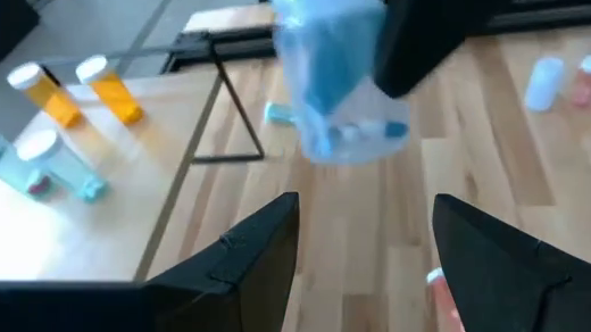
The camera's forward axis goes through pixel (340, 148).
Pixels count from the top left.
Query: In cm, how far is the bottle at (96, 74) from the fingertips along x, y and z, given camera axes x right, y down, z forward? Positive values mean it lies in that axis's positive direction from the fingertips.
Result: -21.4, -8.0, 19.6
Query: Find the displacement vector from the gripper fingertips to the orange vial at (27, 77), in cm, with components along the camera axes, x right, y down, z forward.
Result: -28.3, -8.0, 20.9
